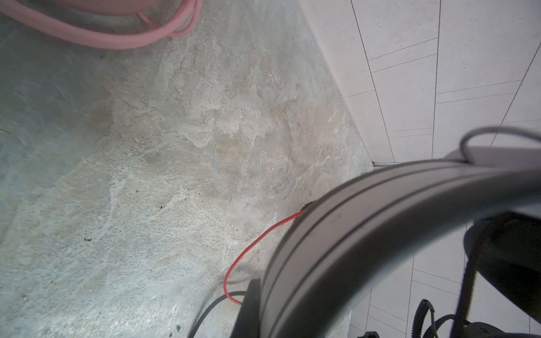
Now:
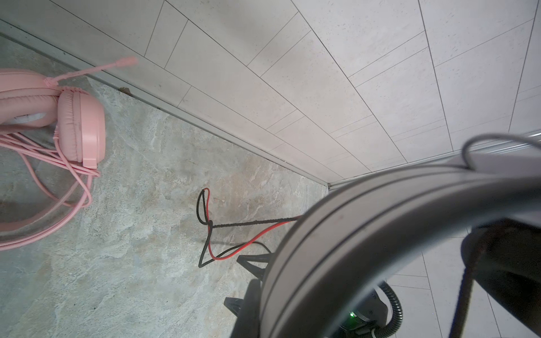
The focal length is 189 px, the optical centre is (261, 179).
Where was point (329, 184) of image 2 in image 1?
[373, 163]
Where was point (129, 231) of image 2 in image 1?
[215, 116]
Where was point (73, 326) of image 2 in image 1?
[130, 223]
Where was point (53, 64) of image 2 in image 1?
out of view
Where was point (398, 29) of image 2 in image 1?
out of view
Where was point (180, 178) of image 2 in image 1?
[274, 74]
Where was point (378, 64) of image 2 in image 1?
out of view
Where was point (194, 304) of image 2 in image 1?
[260, 243]
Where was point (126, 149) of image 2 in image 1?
out of view
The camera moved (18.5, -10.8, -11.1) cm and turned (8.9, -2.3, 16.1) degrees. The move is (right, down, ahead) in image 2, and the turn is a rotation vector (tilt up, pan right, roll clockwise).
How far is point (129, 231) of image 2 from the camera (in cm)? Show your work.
Match in image 1: (215, 116)
Lens distortion: small
Without the rotation = (215, 116) rotated by (-8.9, 2.3, -16.1) degrees = (213, 161)
Disparity in x = 213 − 129 = 84 px
Pixels from centre = 213 − 261 = -48 px
Depth = (focal length × move right − pixels from centre × move ahead) ÷ disparity = (189 × 18.5 − (-48) × (-11.1)) ÷ 84 = (3496.5 − 532.8) ÷ 84 = 2963.7 ÷ 84 = 35.3 cm
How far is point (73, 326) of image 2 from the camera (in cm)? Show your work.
Match in image 1: (130, 223)
Lens distortion: small, but non-square pixels can throw off triangulation
Depth by eye ≈ 27.7 cm
